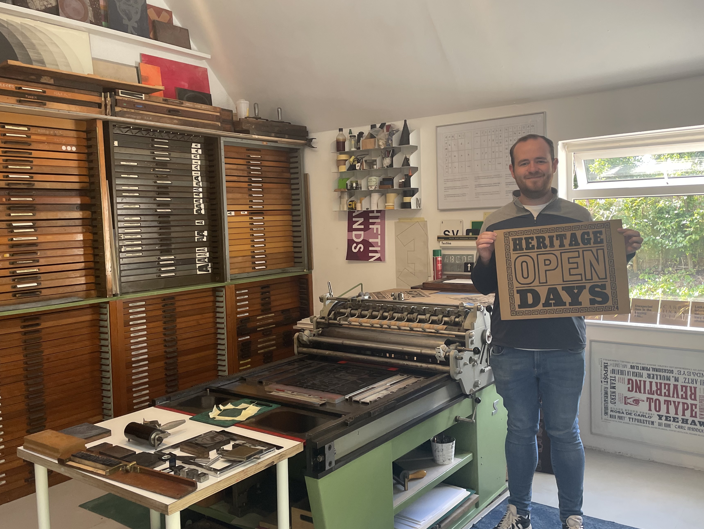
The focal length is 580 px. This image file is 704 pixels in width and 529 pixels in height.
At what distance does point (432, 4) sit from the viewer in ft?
11.0

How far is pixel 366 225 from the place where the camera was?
4623 millimetres

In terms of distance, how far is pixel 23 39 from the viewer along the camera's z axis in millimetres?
3439

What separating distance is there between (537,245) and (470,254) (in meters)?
1.67

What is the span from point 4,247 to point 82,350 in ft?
2.47

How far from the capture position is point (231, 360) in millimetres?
4335

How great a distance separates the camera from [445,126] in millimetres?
4131

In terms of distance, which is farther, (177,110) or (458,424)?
(177,110)

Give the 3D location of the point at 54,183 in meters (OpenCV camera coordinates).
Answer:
(-1.74, -0.47, 3.43)

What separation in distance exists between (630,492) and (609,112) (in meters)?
2.19

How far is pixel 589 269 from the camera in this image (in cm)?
228

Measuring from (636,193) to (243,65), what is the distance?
119 inches

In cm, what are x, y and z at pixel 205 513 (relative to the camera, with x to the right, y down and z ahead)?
(-59, 101, 236)

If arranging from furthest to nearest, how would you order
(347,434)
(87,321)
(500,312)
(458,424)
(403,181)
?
(403,181) → (87,321) → (458,424) → (500,312) → (347,434)

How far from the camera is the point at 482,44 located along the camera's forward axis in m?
3.47

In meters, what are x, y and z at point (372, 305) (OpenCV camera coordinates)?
(0.11, 0.22, 3.02)

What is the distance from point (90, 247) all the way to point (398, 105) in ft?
7.61

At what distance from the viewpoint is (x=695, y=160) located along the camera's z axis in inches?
134

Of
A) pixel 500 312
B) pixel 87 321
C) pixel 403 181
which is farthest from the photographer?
pixel 403 181

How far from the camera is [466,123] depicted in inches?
159

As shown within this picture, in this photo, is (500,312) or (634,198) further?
(634,198)

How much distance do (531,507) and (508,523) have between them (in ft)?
1.32

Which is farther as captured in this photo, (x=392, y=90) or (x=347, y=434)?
(x=392, y=90)
